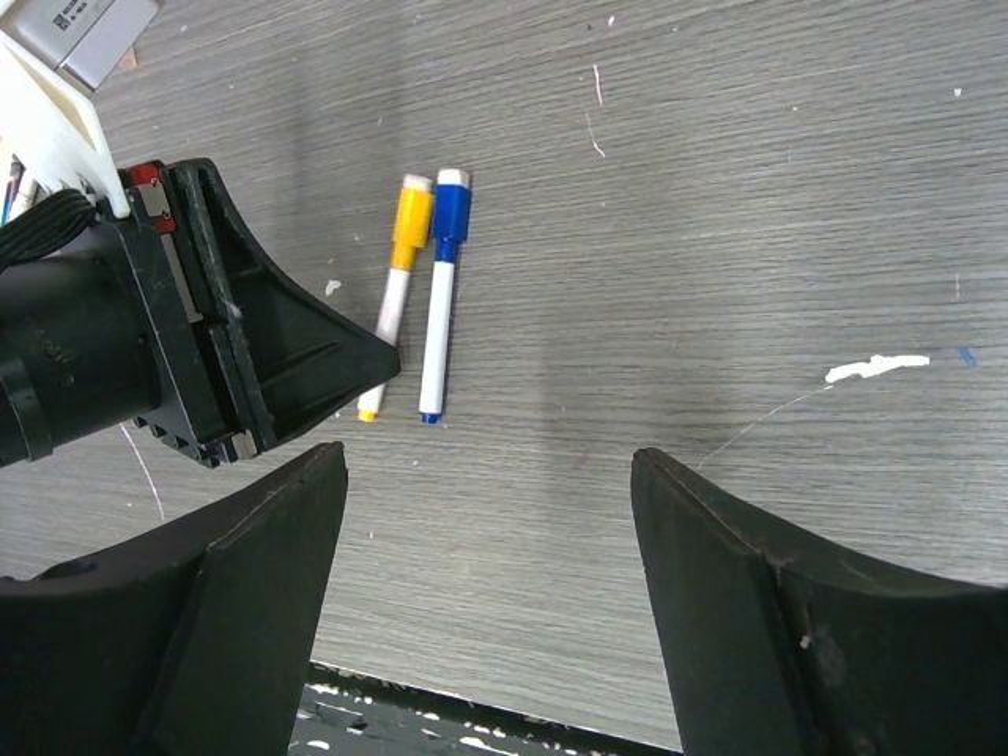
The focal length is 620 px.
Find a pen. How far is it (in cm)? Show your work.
Location: (452, 196)
Opposite edges: (429, 423), (456, 169)
Apparent size = √((456 − 429)² + (423 − 169)²) = 255 px
Actual size ≈ 11.0 cm
Depth = focal length × actual size ÷ apparent size = 620 × 11.0 ÷ 255 = 26.7 cm
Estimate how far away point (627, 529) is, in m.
0.247
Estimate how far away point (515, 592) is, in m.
0.268
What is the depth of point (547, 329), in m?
0.260
